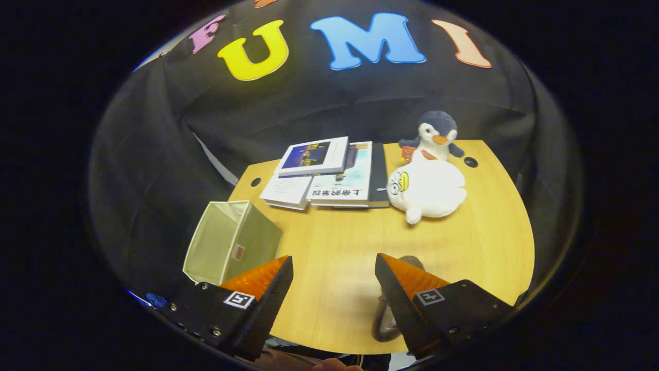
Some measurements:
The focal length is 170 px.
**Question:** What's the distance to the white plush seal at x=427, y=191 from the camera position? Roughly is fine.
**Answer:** It's roughly 31 cm from the lens.

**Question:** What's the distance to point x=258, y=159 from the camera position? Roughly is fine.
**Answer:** It's roughly 83 cm from the lens.

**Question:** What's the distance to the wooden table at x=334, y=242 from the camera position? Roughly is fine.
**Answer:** It's roughly 41 cm from the lens.

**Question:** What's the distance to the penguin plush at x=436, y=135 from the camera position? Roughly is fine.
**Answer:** It's roughly 31 cm from the lens.

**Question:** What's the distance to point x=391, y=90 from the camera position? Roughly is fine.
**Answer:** It's roughly 45 cm from the lens.

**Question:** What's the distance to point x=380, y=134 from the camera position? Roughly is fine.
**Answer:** It's roughly 61 cm from the lens.

